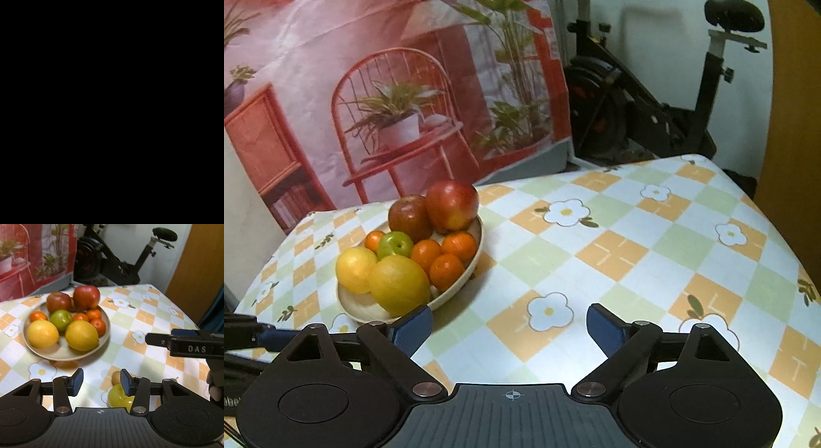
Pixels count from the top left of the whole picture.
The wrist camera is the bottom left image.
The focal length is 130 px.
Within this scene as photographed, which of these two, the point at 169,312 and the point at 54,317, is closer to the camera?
the point at 54,317

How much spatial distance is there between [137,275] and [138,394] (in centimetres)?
117.6

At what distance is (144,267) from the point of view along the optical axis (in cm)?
122.2

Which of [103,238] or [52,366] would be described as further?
[103,238]

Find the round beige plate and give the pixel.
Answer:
(66,357)

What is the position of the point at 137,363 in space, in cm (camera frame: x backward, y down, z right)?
(-26.3, 5.7, 5.4)

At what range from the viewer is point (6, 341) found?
0.23 meters

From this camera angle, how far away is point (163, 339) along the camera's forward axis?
173 mm

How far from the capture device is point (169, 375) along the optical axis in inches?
10.11

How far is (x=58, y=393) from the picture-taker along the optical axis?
0.07 m

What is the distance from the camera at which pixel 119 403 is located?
6.61 inches

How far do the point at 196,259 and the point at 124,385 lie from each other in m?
0.80

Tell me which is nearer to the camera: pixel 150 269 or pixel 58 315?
pixel 58 315

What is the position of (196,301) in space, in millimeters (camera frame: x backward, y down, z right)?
(-693, -224, 554)

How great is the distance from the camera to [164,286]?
4.166 feet

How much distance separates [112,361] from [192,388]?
0.660ft

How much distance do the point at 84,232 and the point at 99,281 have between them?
1.980ft

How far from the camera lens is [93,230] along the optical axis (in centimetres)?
88.0
